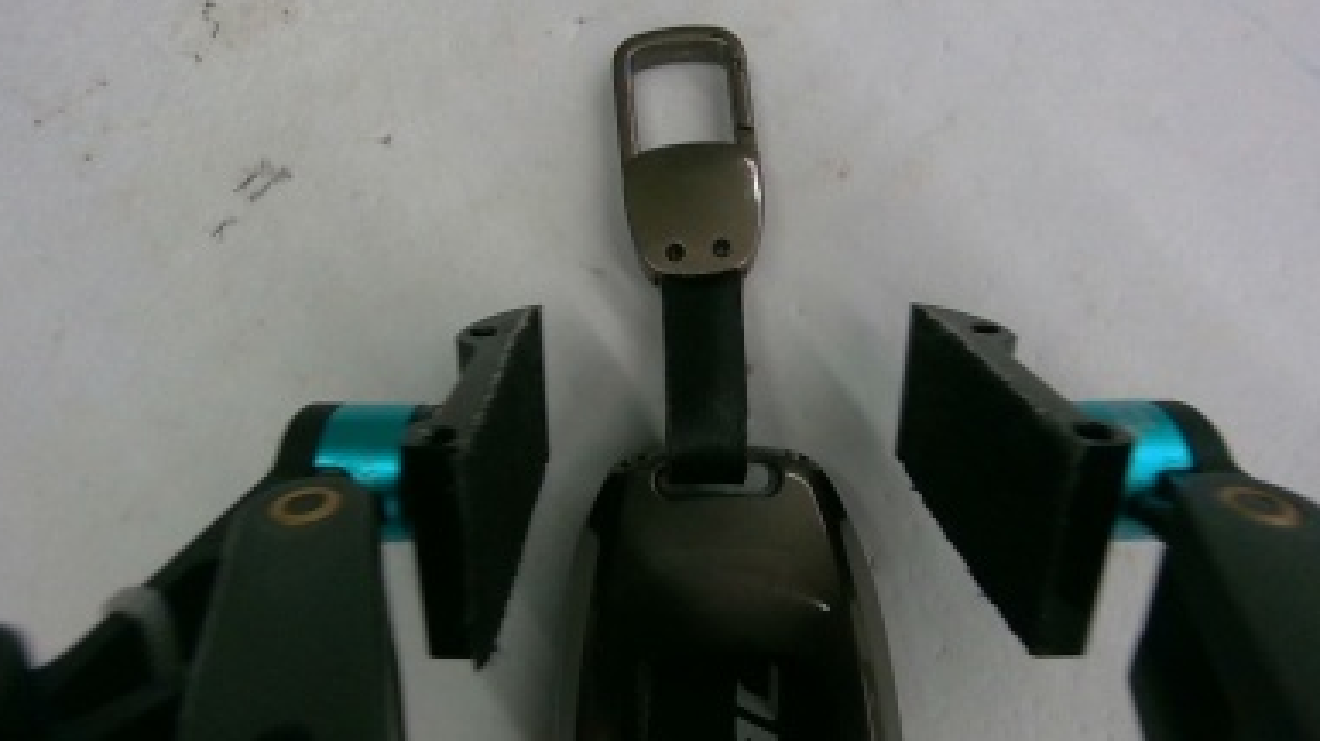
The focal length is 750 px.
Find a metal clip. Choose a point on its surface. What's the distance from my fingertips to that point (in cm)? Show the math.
Where the fingertips would meet: at (706, 378), depth ≈ 11.2 cm
Metal clip: at (687, 108), depth ≈ 12.1 cm
Forward = object depth − fingertip depth = 12.1 − 11.2 = 0.9 cm
Right of the fingertips ≈ -0.2 cm
Down from the fingertips ≈ -4.3 cm
Straight-line distance = √(forward² + right² + down²) = √(0.9² + (-0.2)² + (-4.3)²) = 4.4 cm
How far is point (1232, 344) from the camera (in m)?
0.110
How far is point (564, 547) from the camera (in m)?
0.107
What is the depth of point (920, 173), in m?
0.118
